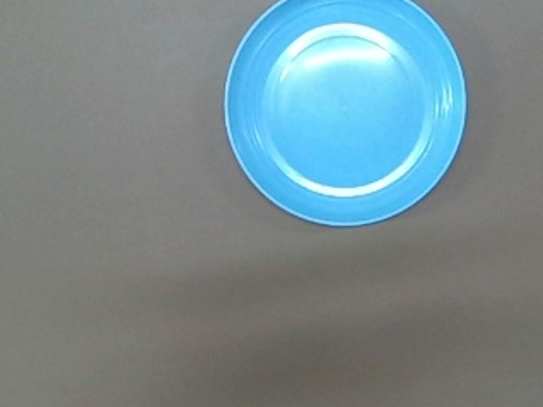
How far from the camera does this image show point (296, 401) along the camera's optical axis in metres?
0.603

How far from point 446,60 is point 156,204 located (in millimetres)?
274

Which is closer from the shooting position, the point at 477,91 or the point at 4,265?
the point at 477,91

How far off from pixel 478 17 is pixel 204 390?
40.7 cm

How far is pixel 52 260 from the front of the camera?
59.9 centimetres

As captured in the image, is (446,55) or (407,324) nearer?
(446,55)

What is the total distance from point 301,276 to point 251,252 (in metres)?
0.049

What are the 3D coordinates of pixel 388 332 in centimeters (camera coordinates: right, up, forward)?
(10.6, -11.6, 58.9)

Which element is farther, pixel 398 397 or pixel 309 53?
pixel 398 397

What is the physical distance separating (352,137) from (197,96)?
13.7cm

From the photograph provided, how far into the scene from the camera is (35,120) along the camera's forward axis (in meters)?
0.583

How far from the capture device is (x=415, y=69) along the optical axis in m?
0.546

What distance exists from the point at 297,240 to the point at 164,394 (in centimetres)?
18.8

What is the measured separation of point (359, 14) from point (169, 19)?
6.23 inches

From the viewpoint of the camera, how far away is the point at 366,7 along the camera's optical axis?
1.763ft

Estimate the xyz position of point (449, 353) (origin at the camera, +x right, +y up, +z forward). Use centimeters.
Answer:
(16.2, -13.6, 58.8)

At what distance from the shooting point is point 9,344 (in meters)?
0.613

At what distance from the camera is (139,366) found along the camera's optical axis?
608 millimetres

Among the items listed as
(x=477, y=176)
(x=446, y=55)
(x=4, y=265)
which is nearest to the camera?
(x=446, y=55)

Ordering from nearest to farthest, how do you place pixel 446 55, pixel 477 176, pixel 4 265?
pixel 446 55, pixel 477 176, pixel 4 265

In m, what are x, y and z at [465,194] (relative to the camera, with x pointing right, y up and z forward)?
(0.170, 0.008, 0.568)

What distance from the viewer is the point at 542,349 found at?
1.911ft

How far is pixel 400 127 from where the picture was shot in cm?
55.6
